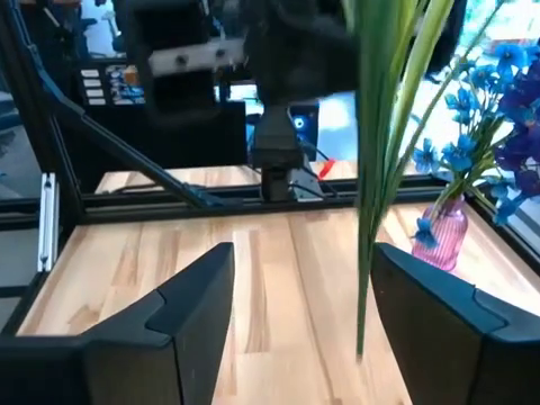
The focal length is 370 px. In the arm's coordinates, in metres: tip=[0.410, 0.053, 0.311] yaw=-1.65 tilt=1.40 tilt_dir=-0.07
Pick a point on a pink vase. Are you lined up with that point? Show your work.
Pink vase: pixel (450, 225)
Spot straight below the gripper: below the picture
Error right in the picture ≈ 0.219 m
Error up in the picture ≈ 0.323 m
Picture right, in the arm's axes = (cos(yaw), sin(yaw)) = (cos(-1.65), sin(-1.65)) = (-0.079, -0.997)
Picture up, in the arm's axes = (-sin(yaw), cos(yaw)) = (0.997, -0.079)
Move = error right × picture right + error up × picture up = 0.219 × (-0.079, -0.997) + 0.323 × (0.997, -0.079) = (0.305, -0.244) m
Target = tip + move = (0.410, 0.053) + (0.305, -0.244) = (0.715, -0.191) m
Distance to move = √(0.305² + (-0.244)²) = 0.391 m
Lined up (within 0.02 m)? 0.391 ≥ 0.02, so no
